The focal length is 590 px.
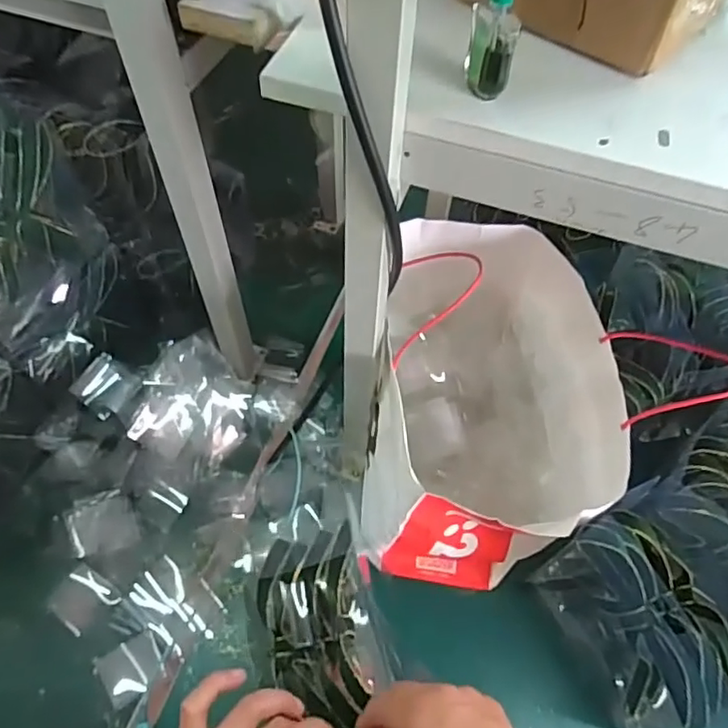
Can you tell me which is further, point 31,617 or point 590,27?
point 31,617

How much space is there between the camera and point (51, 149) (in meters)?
0.62

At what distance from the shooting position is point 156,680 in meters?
0.61

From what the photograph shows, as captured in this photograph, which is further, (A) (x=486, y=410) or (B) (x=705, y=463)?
(A) (x=486, y=410)

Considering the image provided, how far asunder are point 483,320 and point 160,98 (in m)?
0.44

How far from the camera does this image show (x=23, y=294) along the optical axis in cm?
68.3

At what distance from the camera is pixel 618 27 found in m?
0.39

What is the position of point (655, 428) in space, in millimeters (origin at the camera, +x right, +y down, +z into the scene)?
(395, 87, 787)

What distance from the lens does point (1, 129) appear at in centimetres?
59.8

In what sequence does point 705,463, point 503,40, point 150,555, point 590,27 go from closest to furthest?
1. point 503,40
2. point 590,27
3. point 705,463
4. point 150,555

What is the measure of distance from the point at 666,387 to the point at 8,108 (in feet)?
2.44

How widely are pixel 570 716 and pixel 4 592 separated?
626 millimetres

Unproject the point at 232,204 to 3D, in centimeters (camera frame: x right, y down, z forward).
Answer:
(-18.3, -22.2, 83.4)

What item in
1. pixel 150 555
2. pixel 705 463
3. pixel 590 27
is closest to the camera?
pixel 590 27

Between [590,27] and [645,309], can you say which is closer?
[590,27]

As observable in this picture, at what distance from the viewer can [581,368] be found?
613 mm

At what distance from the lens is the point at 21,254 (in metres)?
0.66

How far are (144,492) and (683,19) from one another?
2.207ft

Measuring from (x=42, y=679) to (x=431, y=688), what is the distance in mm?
458

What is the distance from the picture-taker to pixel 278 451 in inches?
29.13

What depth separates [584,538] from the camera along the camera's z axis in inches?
21.05

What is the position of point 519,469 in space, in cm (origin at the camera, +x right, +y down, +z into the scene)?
(19.1, 12.9, 71.5)

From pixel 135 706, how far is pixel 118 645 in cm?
6.6
